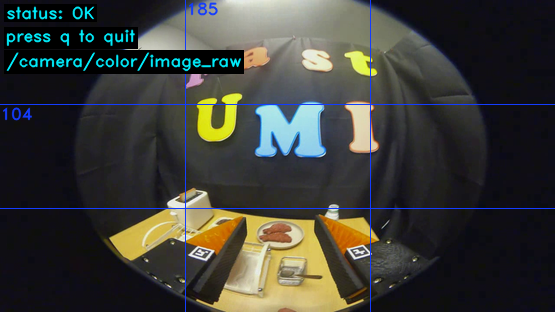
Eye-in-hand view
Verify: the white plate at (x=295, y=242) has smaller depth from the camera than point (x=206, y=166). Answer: Yes.
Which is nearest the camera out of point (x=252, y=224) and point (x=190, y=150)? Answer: Point (x=252, y=224).
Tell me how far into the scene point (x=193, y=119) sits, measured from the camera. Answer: About 71.6 cm.
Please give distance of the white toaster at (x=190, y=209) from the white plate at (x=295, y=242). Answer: About 46.6 cm.
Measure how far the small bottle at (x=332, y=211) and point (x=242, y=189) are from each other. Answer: About 48.2 cm.
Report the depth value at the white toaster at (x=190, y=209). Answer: About 48.8 cm.
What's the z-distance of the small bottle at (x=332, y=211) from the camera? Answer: About 45.2 cm.
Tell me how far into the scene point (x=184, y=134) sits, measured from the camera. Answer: About 73.5 cm.
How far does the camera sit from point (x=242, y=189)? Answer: About 72.8 cm.
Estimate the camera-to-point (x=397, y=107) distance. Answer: About 54.6 cm.
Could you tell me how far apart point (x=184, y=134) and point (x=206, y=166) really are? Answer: About 29.8 cm.
